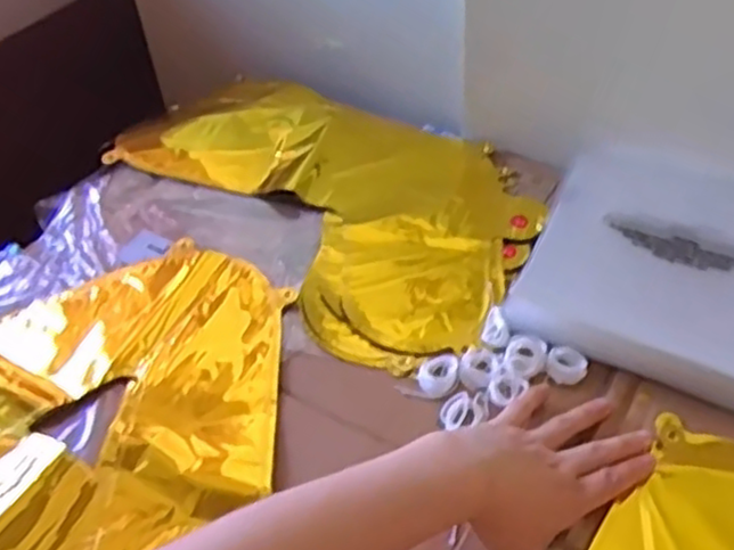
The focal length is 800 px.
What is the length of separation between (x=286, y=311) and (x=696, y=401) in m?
0.300

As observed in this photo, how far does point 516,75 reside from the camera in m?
0.678

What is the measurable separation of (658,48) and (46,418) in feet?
1.771

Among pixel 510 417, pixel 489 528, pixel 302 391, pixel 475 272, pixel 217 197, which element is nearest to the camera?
pixel 489 528

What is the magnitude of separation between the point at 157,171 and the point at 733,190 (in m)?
0.515

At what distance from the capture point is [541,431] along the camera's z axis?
50.8 cm

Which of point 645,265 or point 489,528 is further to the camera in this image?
point 645,265

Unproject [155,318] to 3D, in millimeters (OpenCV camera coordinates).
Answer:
(-160, 33, 616)

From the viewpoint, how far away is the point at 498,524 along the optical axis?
43.6 cm

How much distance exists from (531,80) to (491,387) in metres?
0.280

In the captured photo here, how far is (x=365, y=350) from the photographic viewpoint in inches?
23.10

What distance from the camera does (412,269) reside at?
0.631 m

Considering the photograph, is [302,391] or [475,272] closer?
[302,391]

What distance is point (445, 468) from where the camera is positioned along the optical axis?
1.345 feet

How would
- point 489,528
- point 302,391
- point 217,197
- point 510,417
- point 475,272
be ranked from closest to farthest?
point 489,528, point 510,417, point 302,391, point 475,272, point 217,197

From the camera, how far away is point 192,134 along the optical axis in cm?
80.8

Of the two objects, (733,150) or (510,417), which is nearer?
(510,417)

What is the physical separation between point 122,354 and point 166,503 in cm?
13.0

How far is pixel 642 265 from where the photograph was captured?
60.3 centimetres

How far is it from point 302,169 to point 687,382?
1.210 ft

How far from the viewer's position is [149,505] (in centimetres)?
51.0

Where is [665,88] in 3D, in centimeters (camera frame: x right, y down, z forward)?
(24.6, -15.4, 64.9)

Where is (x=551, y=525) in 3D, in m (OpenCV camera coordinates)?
(0.107, 0.145, 0.466)
